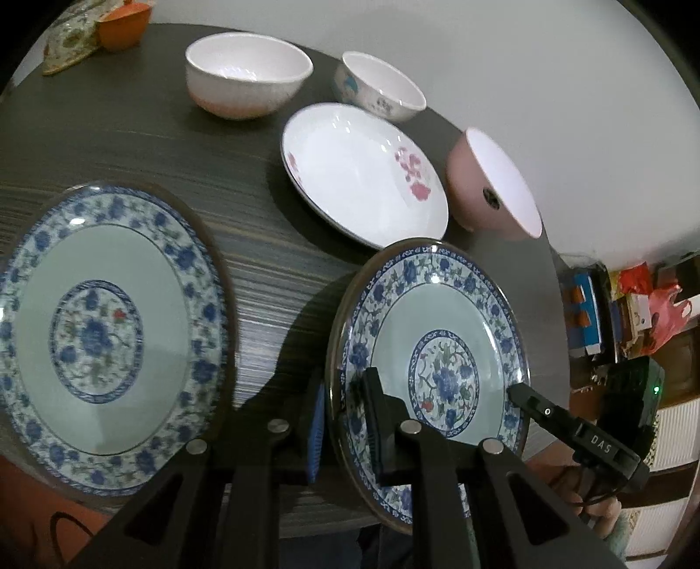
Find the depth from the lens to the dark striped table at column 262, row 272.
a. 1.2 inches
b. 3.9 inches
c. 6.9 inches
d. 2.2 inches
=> c.
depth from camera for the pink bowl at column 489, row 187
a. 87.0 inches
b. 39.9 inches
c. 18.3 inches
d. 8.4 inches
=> d.
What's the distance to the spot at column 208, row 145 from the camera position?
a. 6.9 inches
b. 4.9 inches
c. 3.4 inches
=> a.
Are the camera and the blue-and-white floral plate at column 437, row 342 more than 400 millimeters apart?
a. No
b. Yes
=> a.
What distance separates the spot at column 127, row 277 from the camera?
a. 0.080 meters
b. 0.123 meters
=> b.
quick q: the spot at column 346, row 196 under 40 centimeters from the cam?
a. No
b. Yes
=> b.
